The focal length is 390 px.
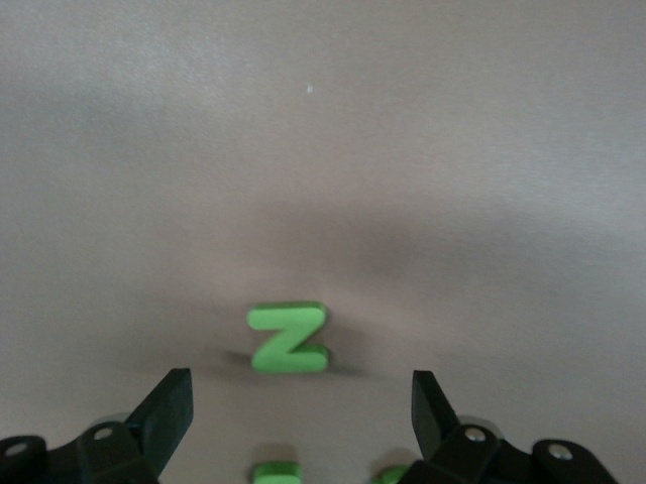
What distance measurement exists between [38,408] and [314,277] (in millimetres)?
144

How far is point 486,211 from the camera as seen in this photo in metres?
0.16

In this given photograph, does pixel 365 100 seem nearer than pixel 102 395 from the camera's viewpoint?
Yes

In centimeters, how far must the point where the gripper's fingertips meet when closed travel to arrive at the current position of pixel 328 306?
3.9

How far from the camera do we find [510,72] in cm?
14.9

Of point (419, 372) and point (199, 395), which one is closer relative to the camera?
point (419, 372)

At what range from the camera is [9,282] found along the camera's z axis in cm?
16.7

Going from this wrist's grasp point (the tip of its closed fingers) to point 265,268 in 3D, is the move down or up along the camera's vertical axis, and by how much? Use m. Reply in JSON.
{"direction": "up", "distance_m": 0.053}

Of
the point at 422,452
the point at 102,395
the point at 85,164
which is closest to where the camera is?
the point at 422,452

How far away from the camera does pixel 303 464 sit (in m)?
0.19

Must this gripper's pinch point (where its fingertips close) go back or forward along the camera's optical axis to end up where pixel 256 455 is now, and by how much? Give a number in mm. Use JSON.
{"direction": "forward", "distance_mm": 24}

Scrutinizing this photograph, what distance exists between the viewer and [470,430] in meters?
0.11

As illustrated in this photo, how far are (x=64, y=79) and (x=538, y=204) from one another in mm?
195

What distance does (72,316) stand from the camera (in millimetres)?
171

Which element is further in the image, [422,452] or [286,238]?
[286,238]

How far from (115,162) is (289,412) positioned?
0.13m

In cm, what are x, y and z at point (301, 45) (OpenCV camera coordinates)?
(-0.9, -7.6, 14.7)

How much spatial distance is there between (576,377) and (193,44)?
21.8 cm

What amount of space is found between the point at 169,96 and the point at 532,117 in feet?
0.47

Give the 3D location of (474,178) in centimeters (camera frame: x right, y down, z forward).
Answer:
(6.0, -2.7, 15.9)

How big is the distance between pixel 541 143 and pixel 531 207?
0.03 m

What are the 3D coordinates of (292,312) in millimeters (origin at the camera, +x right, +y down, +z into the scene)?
(-14, 27, 163)

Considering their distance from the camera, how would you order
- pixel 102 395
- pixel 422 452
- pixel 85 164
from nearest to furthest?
pixel 422 452
pixel 85 164
pixel 102 395

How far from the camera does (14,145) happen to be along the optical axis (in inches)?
6.08

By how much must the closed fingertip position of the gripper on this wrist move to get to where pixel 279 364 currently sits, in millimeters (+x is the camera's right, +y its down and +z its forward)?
(-10, -11, 4)

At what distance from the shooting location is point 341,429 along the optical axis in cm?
18.5

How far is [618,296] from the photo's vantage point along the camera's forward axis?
0.17 meters
